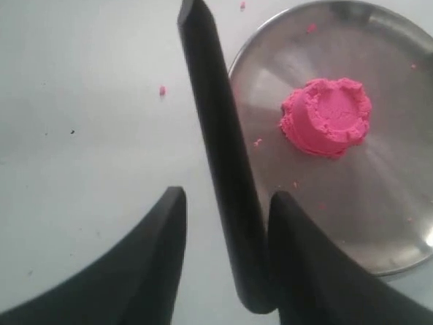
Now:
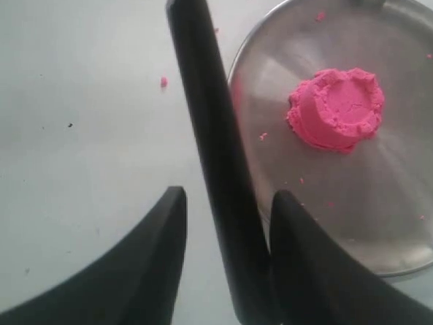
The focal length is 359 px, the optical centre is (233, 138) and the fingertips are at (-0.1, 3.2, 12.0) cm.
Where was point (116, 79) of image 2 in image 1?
[116, 88]
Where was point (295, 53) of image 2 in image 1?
[287, 64]
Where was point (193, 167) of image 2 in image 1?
[191, 172]
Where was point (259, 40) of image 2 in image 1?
[253, 52]
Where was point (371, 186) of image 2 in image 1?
[360, 190]
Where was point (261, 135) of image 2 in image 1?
[255, 141]
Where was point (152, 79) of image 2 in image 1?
[152, 88]
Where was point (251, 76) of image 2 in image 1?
[246, 85]
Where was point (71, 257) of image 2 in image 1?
[73, 259]
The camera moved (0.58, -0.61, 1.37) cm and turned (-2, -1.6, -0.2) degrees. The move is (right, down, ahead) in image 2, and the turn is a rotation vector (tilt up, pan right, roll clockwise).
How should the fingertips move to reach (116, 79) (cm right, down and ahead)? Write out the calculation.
Same point in image 1: (116, 88)
Lens distortion: small
With the camera's turn undone = (116, 88) rotated by (2, 1.6, 0.2) degrees = (127, 75)
Parallax in x = 127 − 116 = 11 px
Pixels from centre = 127 − 233 = -106 px
Depth = (focal length × move right − pixels from centre × move ahead) ÷ parallax = (359 × 0.58 − (-106) × 1.37) ÷ 11 = (208.22 − (-145.22)) ÷ 11 = 353.44 ÷ 11 = 32.1 cm
Right of the camera = (x − centre x) × depth ÷ focal length = (116 − 233) × 32.1 ÷ 359 = -10.5 cm
Down from the camera = (y − centre y) × depth ÷ focal length = (79 − 138) × 32.1 ÷ 359 = -5.3 cm
Offset = (right, down, depth) − fingertips = (-10.5, -5.3, 32.1) − (-0.1, 3.2, 12.0) = (-10.4, -8.5, 20.1) cm
Between the fingers? no
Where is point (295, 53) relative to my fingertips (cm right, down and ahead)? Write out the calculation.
Same point in image 1: (287, 64)
Lens distortion: small
With the camera's turn undone = (287, 64) rotated by (2, 1.6, 0.2) degrees = (298, 51)
Parallax in x = 298 − 295 = 3 px, too small to triangulate
Depth by eye ≈ 35.6 cm
Right of the camera = (x − centre x) × depth ÷ focal length = (295 − 233) × 35.6 ÷ 359 = 6.1 cm
Down from the camera = (y − centre y) × depth ÷ focal length = (53 − 138) × 35.6 ÷ 359 = -8.4 cm
Offset = (right, down, depth) − fingertips = (6.1, -8.4, 35.6) − (-0.1, 3.2, 12.0) = (6.2, -11.6, 23.6) cm
Between the fingers? no
